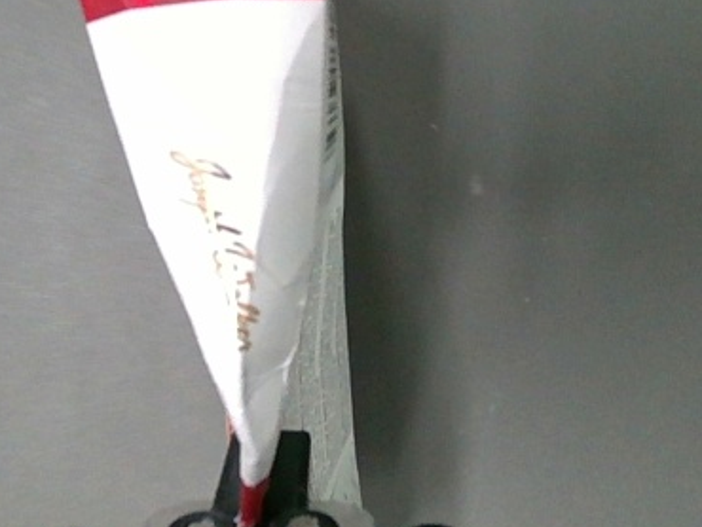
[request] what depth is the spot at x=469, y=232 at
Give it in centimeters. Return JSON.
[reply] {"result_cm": 26.6}
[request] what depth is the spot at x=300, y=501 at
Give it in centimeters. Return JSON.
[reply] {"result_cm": 13.1}
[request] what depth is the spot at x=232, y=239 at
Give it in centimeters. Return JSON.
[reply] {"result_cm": 12.1}
